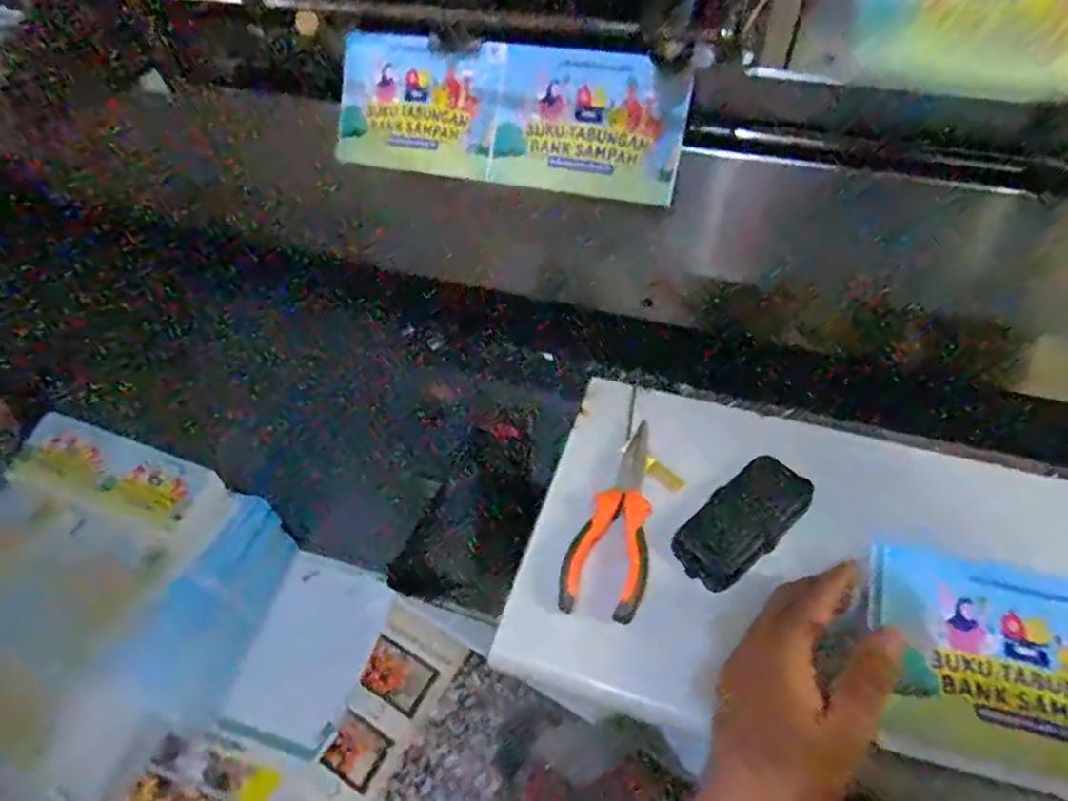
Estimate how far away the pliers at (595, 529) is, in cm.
48.7
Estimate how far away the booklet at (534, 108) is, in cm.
57.0
